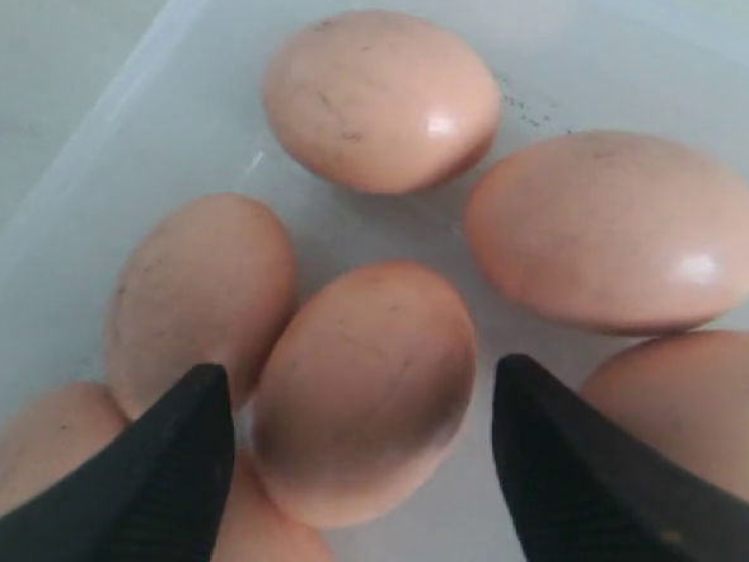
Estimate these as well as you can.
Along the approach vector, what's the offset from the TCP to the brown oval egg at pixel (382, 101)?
1.4 in
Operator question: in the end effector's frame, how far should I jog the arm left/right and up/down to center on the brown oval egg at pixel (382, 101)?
right 0.2 in and up 2.1 in
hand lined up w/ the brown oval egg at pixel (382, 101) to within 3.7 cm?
no
